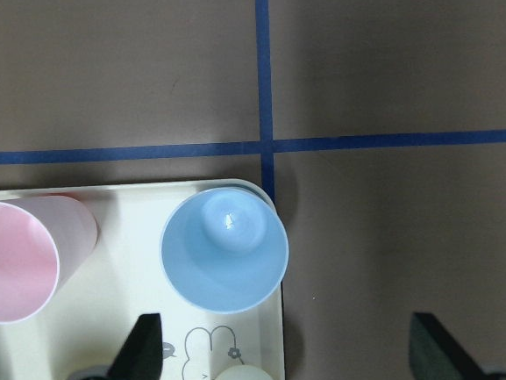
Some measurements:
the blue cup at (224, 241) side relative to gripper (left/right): left
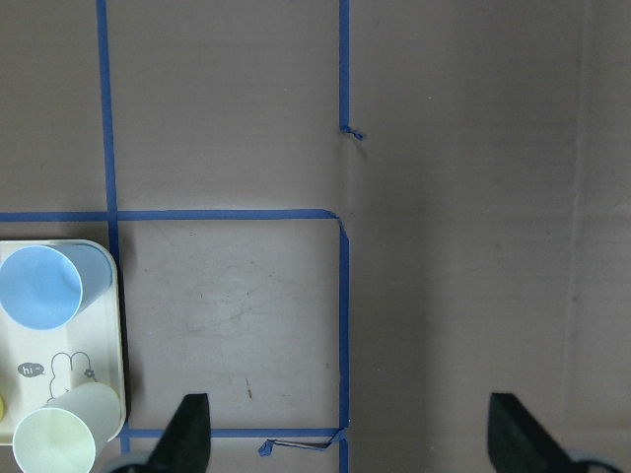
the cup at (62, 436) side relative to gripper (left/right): left
